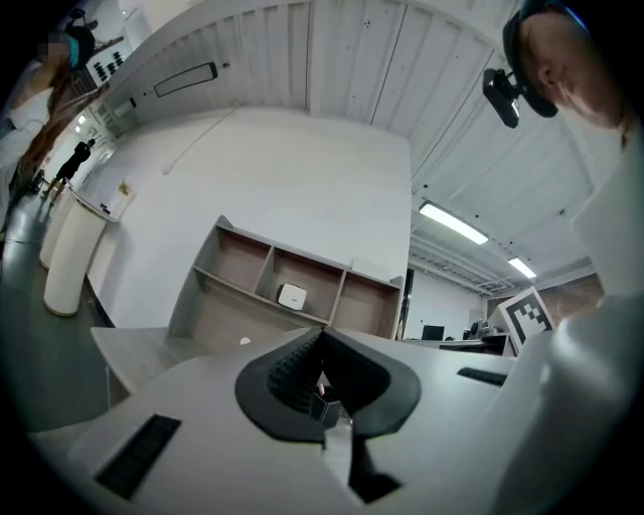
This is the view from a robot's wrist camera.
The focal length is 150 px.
Give me the range from the camera to the spot at pixel (196, 208). (in millimetres)

778

Give me the range from the camera to the spot at pixel (206, 161). (in millimetres)

919

Give me the range from the camera to the spot at pixel (459, 230). (in millimetres)

1598

Give me the range from the camera to the spot at pixel (344, 248). (in millimetres)

769

Give me the range from the camera to the spot at pixel (279, 136). (in millimetres)

1059

Give me the range from the camera to the spot at pixel (296, 212). (in millimetres)

817

What is the distance between the camera and the spot at pixel (331, 208)? (in millimetres)

844

Please determine how far apart the spot at pixel (279, 136) and the spot at pixel (344, 248) are. (in millimetres)

1121

